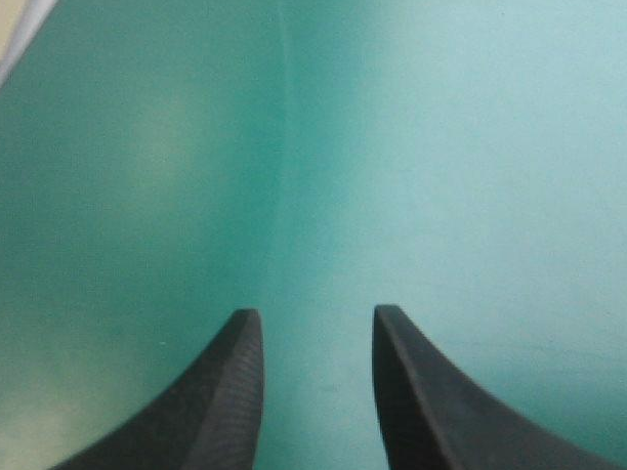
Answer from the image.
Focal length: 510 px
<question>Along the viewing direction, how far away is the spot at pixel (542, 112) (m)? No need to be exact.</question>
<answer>0.34 m</answer>
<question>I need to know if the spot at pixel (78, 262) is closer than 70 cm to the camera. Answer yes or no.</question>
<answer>yes</answer>
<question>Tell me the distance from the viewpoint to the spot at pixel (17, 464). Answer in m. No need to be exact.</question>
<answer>0.24 m</answer>
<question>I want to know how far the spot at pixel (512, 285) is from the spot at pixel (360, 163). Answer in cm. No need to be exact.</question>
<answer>11 cm</answer>
